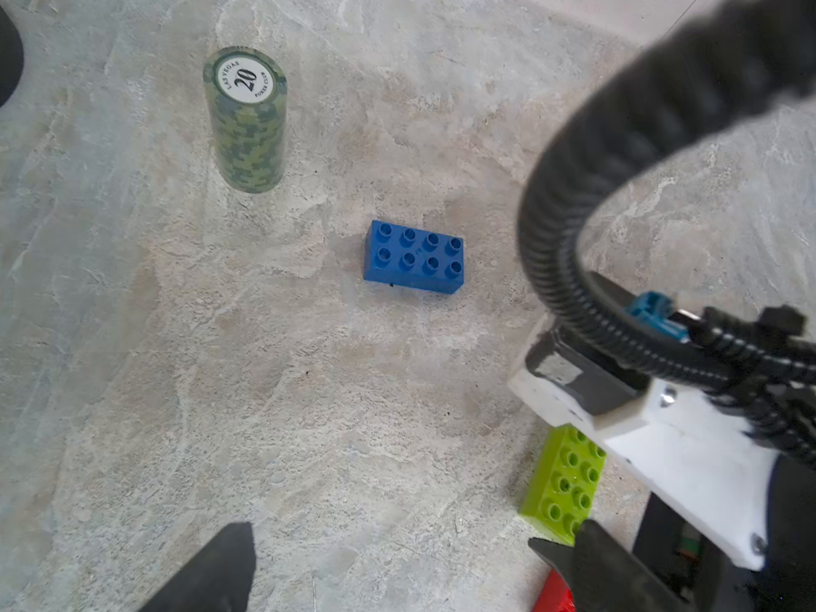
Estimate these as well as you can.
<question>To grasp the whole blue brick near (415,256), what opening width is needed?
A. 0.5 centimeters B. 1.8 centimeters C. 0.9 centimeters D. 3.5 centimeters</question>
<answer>D</answer>
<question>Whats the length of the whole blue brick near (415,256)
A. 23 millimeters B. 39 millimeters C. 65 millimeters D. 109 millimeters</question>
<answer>C</answer>
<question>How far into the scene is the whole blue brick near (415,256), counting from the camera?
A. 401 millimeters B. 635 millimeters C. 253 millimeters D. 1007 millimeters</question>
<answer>C</answer>
